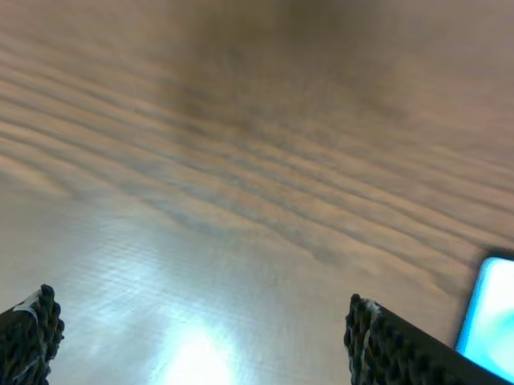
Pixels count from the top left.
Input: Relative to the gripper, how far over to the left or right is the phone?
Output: Right 7.5 in.
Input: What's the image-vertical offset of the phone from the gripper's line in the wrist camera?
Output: Down 4.3 in.
